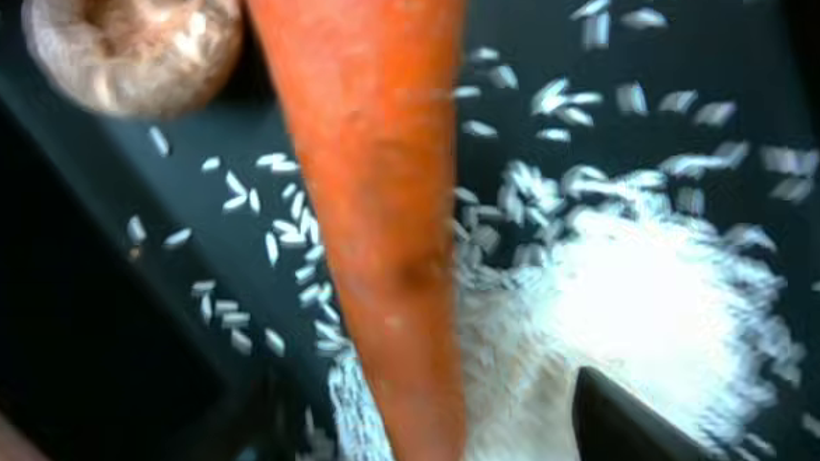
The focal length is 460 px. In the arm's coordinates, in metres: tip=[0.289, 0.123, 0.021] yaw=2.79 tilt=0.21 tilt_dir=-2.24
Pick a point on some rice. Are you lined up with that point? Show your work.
Rice: at (640, 299)
Where the gripper would land: (425, 380)
Offset right in the image ≈ 0.060 m
Offset up in the image ≈ 0.009 m
Image right, in the arm's axes = (cos(yaw), sin(yaw)) = (cos(2.79), sin(2.79)) = (-0.939, 0.344)
Image up, in the arm's axes = (-sin(yaw), cos(yaw)) = (-0.344, -0.939)
Move = offset right × image right + offset up × image up = 0.060 × (-0.939, 0.344) + 0.009 × (-0.344, -0.939) = (-0.059, 0.012) m
Goal = tip + move = (0.289, 0.123) + (-0.059, 0.012) = (0.230, 0.135) m
Distance to move = √((-0.059)² + 0.012²) = 0.060 m
Lined up (within 0.02 m)? 0.060 ≥ 0.02, so no
